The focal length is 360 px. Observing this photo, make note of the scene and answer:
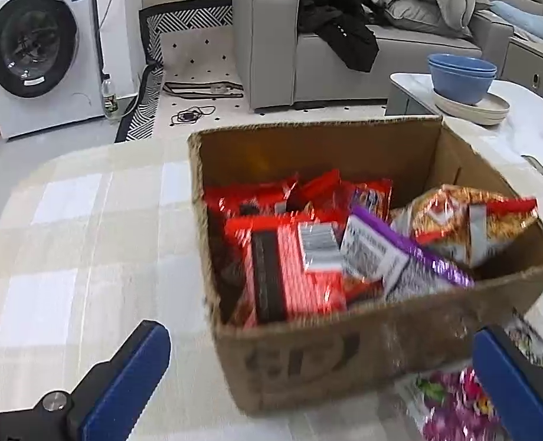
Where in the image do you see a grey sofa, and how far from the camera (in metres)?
[391,35], 1.465 metres

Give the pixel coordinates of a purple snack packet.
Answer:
(455, 417)

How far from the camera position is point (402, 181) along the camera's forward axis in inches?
11.04

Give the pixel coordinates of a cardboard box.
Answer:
(391, 352)

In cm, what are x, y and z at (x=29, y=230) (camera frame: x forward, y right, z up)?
(32.9, -26.2, -1.0)

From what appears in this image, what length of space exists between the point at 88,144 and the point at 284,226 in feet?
4.79

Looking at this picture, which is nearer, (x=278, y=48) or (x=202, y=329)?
(x=202, y=329)

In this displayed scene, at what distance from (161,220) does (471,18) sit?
2.13 metres

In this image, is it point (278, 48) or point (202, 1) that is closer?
point (278, 48)

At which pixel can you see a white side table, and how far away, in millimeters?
[520, 128], 780 millimeters

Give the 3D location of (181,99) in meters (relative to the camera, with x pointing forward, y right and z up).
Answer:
(1.656, -0.444, 0.576)

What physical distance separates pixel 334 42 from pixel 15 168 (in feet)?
4.73

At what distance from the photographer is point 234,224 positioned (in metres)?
0.19

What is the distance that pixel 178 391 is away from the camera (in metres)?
0.21

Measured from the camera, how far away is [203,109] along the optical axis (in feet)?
5.14

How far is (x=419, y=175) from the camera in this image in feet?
0.92

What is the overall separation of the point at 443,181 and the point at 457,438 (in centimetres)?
19.1

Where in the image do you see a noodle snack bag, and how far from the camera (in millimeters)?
[473, 222], 177 millimeters

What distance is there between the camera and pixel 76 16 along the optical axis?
3.925 ft

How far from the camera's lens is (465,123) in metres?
0.54

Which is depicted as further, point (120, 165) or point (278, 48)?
point (278, 48)

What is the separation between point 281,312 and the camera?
0.15m

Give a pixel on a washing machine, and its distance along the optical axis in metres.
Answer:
[36, 39], 1.241 metres
